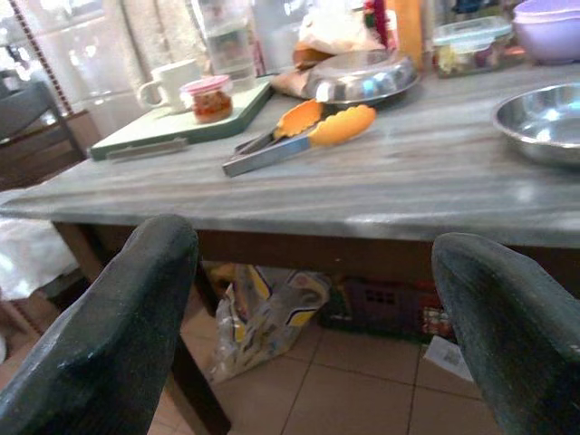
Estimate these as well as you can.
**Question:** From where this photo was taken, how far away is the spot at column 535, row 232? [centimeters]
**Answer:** 24.7

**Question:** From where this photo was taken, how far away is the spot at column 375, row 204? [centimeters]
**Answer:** 31.6

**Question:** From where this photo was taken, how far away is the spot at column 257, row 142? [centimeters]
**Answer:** 46.7

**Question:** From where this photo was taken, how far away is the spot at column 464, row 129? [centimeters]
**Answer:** 40.2

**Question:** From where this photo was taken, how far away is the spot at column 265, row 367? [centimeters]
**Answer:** 105.6

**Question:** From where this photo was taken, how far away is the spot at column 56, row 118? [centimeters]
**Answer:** 116.4

